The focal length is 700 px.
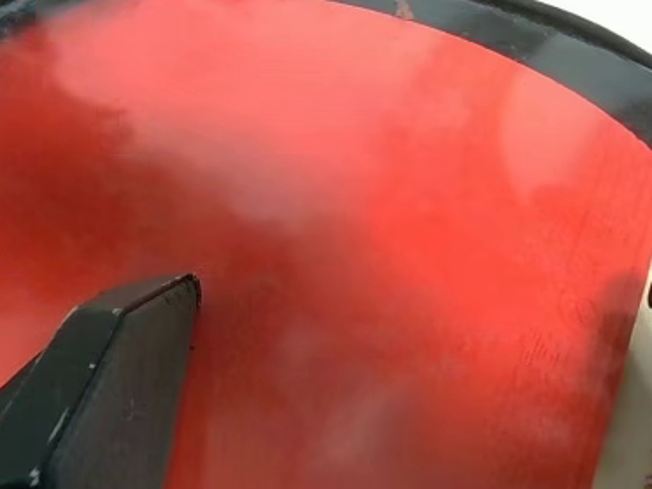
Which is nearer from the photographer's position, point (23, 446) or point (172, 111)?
point (23, 446)

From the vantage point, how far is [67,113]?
0.130 metres

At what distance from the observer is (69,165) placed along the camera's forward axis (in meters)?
0.124

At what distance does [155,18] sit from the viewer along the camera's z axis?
0.143 m

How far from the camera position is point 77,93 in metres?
0.133

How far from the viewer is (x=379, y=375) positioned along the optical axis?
10.2 centimetres

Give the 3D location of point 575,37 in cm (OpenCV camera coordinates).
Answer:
(5.1, -4.2, 13.8)

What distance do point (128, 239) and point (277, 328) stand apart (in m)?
0.030

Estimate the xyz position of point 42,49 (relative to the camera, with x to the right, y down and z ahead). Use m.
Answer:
(-0.056, -0.038, 0.139)

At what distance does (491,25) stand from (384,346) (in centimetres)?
7.5

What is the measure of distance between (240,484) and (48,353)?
1.40 inches

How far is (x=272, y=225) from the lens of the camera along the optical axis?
0.379 ft

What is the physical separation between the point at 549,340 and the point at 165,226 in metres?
0.064

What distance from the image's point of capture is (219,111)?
0.129 meters

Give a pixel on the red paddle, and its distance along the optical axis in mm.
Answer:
(335,221), 116 mm

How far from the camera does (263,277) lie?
0.111m

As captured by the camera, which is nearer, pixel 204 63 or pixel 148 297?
pixel 148 297
